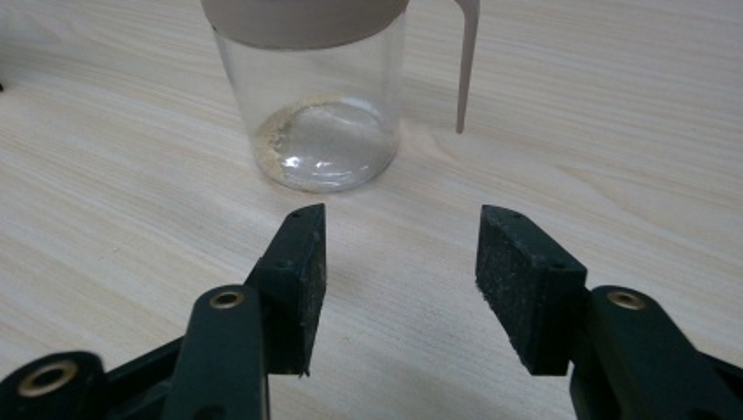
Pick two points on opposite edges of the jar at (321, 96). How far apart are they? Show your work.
True size ~ 7.2 cm
Opposite edges: (235, 96), (400, 96)
Size in the image = 400 - 235 = 165 px
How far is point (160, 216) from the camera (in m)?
0.183
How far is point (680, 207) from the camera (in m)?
0.185
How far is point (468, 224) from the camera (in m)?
0.179
